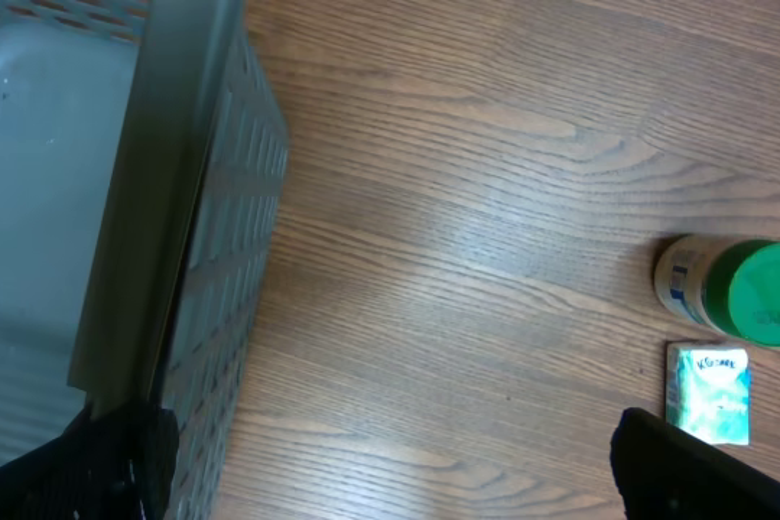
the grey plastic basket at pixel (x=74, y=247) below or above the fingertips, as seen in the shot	Above.
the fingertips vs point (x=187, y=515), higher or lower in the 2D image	Higher.
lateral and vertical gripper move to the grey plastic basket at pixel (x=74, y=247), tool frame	Left by 9.6 inches / down by 3.0 inches.
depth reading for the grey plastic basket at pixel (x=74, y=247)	14.1 inches.
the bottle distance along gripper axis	7.1 inches.
